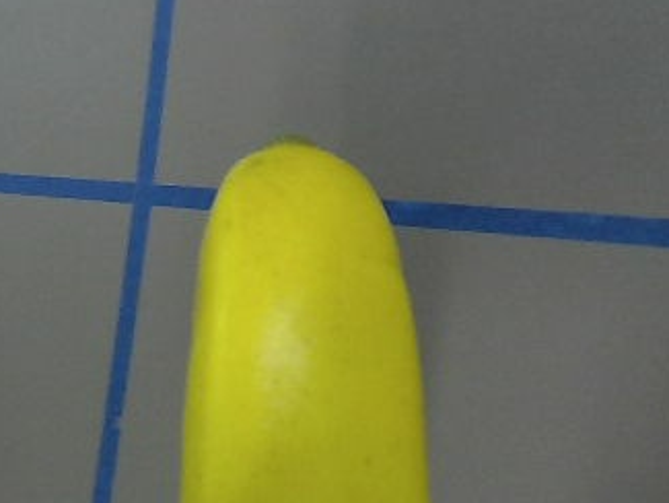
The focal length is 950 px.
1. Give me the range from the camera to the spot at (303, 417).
13.8 cm.
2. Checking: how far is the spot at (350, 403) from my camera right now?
14.0 cm.
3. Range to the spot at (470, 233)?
36.8 cm.
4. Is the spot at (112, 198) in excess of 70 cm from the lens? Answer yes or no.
No.
